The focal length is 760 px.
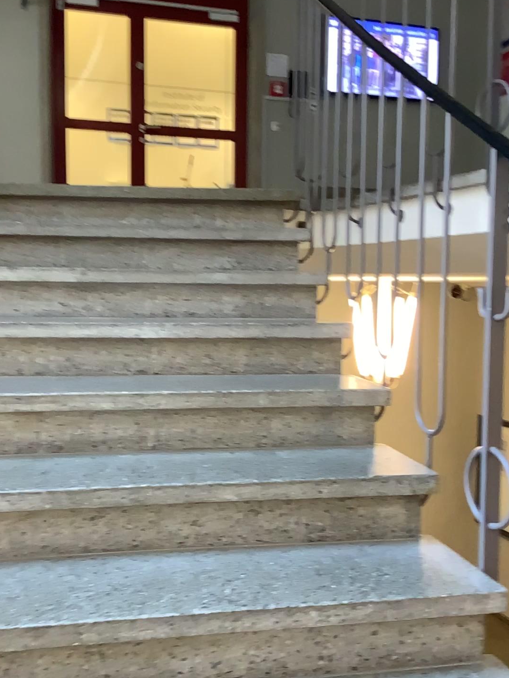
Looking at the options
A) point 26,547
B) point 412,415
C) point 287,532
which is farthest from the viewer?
point 412,415

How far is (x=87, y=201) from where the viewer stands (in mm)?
3085

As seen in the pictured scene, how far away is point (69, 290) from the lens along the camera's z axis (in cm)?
250

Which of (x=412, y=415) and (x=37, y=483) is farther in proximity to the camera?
(x=412, y=415)

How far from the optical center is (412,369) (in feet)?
6.71

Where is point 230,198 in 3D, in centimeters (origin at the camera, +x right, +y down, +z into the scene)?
(-10, -60, 322)

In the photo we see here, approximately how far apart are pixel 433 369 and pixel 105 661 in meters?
1.01

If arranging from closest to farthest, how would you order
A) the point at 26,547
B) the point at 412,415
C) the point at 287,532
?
1. the point at 26,547
2. the point at 287,532
3. the point at 412,415

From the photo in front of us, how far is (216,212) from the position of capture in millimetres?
3080

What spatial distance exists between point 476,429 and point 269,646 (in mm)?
670

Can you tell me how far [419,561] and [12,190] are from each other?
7.56ft

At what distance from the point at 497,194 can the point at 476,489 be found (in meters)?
0.66

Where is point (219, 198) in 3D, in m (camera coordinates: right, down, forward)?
(-0.15, -0.60, 3.22)

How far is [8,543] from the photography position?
1655 millimetres

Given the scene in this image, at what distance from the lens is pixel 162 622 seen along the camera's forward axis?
142 centimetres

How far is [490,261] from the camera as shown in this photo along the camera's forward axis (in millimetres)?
1668

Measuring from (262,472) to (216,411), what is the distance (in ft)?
0.78

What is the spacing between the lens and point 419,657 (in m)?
1.57

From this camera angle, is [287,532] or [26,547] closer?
[26,547]

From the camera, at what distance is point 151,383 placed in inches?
83.3

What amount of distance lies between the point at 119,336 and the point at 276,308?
558 mm

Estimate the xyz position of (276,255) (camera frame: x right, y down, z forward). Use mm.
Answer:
(82, -314, 2846)
